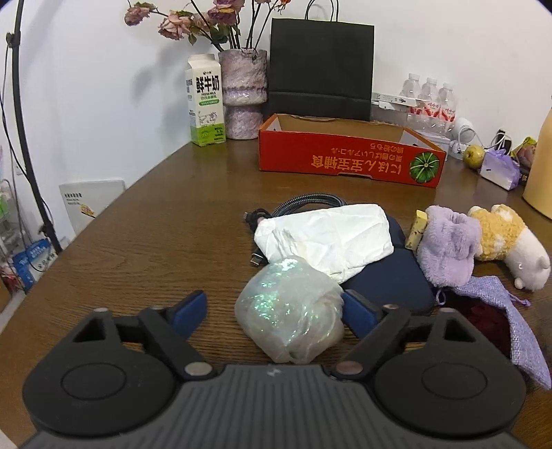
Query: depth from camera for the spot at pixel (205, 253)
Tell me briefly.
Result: The camera is separated from the spot at pixel (205, 253) by 248 mm.
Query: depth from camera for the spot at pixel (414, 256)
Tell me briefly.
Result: The camera is separated from the spot at pixel (414, 256) by 198 mm.
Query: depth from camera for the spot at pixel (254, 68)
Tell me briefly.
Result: The camera is separated from the spot at pixel (254, 68) by 533 mm.
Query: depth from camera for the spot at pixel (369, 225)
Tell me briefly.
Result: The camera is separated from the spot at pixel (369, 225) by 200 mm.
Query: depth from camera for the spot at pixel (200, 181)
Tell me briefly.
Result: The camera is separated from the spot at pixel (200, 181) by 404 mm.
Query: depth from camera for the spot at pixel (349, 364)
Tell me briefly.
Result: The camera is separated from the spot at pixel (349, 364) by 61 mm.
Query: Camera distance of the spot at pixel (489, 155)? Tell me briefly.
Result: In camera coordinates, the spot at pixel (489, 155) has a depth of 463 mm.
